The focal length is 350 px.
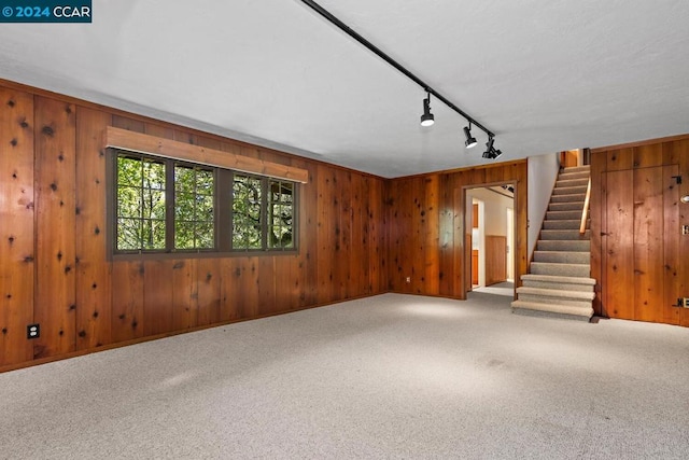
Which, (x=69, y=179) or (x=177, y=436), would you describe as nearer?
(x=177, y=436)

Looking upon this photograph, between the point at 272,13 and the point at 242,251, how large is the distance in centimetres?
305

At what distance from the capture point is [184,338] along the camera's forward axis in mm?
3609

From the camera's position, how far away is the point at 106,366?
9.29 ft

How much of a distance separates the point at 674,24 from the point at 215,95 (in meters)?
3.17

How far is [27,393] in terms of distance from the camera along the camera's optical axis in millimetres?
2350

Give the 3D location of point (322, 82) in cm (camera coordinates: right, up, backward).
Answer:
(-18, 117, -276)

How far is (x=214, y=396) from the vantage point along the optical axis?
2289 millimetres

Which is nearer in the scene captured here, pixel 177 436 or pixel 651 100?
pixel 177 436

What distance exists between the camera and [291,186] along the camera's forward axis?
16.9 ft

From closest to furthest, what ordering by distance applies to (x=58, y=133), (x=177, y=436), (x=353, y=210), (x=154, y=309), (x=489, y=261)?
(x=177, y=436) → (x=58, y=133) → (x=154, y=309) → (x=353, y=210) → (x=489, y=261)

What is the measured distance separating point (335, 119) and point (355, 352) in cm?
233

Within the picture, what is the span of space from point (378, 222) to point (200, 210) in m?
3.60

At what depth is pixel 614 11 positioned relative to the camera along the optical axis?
186 cm

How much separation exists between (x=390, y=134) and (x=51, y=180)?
3.35 m

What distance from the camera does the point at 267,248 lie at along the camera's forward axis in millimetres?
4746

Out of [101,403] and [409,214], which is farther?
[409,214]

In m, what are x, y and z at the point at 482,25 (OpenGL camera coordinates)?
(0.79, 1.18, -1.99)

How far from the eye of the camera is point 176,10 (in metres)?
1.89

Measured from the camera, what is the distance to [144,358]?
9.93 feet

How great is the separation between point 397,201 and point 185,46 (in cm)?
511

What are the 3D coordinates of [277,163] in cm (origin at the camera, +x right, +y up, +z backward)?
(-93, 93, -482)

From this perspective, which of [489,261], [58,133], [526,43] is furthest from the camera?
[489,261]
